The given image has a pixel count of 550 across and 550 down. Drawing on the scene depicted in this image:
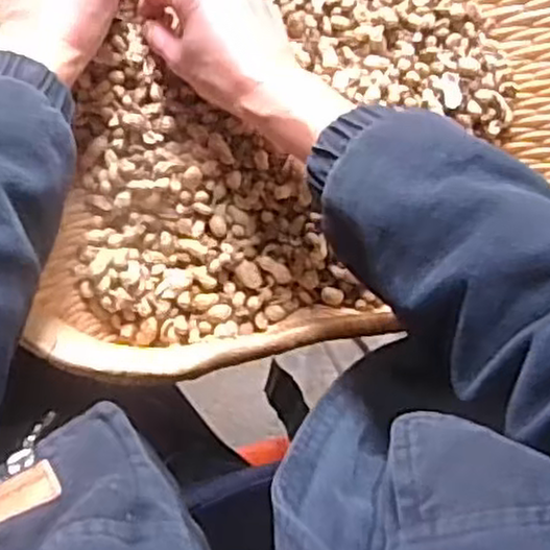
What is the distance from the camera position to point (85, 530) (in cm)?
29.8

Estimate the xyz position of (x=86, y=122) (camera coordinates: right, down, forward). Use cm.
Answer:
(-13.7, -11.1, 51.9)

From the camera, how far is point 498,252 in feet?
1.11

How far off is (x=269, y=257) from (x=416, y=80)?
0.540ft

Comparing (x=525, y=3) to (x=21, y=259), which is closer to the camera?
(x=21, y=259)

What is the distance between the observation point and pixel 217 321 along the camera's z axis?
0.53 metres

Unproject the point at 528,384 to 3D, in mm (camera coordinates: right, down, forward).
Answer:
(106, 43, 325)

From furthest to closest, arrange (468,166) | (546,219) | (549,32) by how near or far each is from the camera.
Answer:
1. (549,32)
2. (468,166)
3. (546,219)

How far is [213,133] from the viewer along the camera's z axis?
0.52 metres

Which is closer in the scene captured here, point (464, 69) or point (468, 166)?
point (468, 166)

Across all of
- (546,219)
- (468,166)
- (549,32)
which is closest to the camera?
(546,219)

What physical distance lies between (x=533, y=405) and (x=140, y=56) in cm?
34.9

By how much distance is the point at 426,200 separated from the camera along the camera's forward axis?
35.9 cm

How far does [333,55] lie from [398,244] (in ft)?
0.70

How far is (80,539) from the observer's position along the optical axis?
293 millimetres

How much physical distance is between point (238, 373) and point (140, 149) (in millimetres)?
597

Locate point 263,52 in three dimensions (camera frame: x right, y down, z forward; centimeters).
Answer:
(-0.7, -14.7, 46.8)

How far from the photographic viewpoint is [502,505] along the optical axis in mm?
276

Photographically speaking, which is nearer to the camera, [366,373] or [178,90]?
[366,373]

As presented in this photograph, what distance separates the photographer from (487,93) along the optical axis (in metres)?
0.50

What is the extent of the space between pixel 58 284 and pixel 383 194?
24.2 centimetres

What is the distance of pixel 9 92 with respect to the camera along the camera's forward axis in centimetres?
37.0

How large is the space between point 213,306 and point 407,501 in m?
0.27
